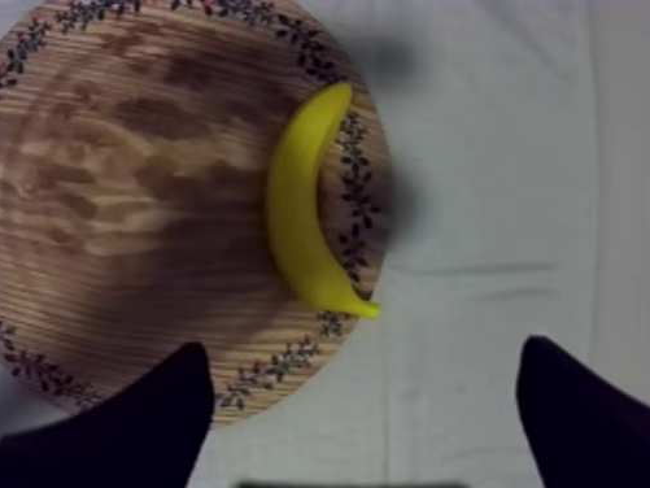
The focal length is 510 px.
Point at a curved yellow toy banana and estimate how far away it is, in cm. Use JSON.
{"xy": [312, 270], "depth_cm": 29.7}
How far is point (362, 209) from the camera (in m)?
0.33
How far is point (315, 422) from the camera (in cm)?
34.7
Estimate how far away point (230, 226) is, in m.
0.31
